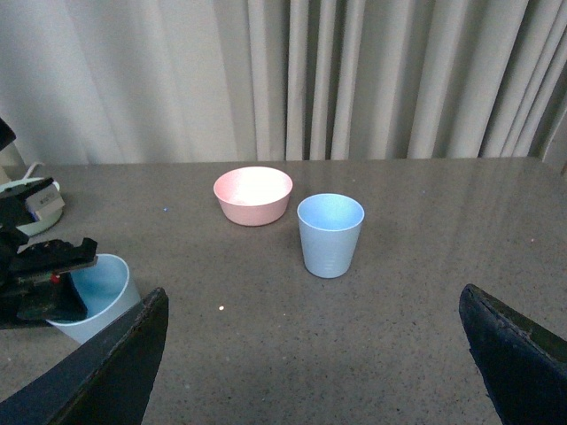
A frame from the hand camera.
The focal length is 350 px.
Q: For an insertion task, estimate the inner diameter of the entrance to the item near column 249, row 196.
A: 0.116 metres
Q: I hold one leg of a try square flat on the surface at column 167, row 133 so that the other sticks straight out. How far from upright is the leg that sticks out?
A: 86 degrees
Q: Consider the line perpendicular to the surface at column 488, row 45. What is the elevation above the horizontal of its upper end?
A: 4 degrees
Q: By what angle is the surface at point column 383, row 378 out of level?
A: 0 degrees
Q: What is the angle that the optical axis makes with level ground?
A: 33 degrees
